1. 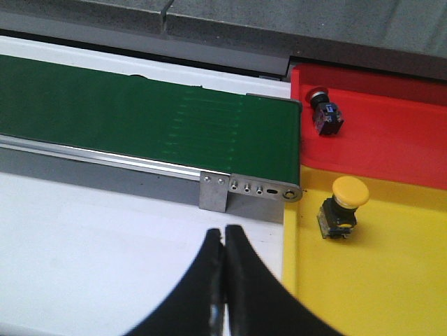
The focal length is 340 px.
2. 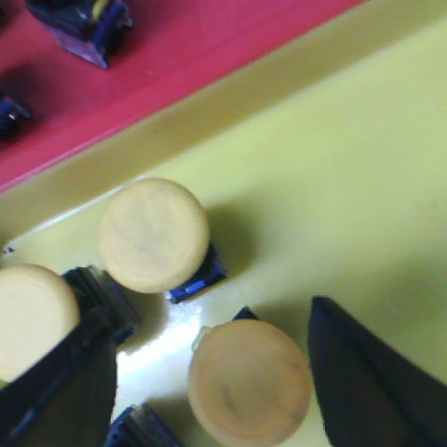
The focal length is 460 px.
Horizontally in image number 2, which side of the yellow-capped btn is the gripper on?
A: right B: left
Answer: A: right
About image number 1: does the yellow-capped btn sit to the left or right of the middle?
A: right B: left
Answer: A: right
